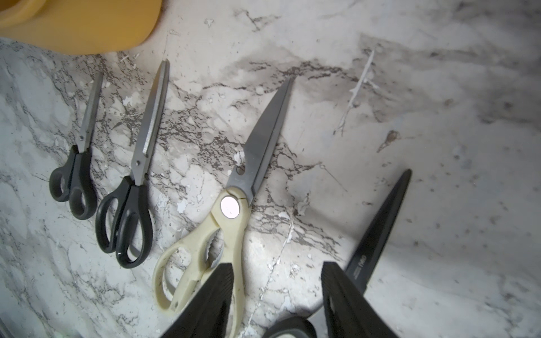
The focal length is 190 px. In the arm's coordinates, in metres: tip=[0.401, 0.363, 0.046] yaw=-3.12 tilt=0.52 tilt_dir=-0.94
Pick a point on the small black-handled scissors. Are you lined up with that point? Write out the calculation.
Small black-handled scissors: at (130, 194)
Going straight down, the gripper lands at: (286, 248)
Offset right in the picture ≈ -0.131 m
Offset up in the picture ≈ 0.027 m
Picture right, in the arm's axes = (cos(yaw), sin(yaw)) = (cos(-3.12), sin(-3.12)) = (-1.000, -0.022)
Picture up, in the arm's axes = (-sin(yaw), cos(yaw)) = (0.022, -1.000)
Move = offset right × picture right + offset up × picture up = -0.131 × (-1.000, -0.022) + 0.027 × (0.022, -1.000) = (0.132, -0.024) m
New position = tip + move = (0.401, 0.363) + (0.132, -0.024) = (0.533, 0.339) m
Distance to move = √(0.132² + (-0.024)²) = 0.134 m
Lined up (within 0.02 m)? 0.134 ≥ 0.02, so no
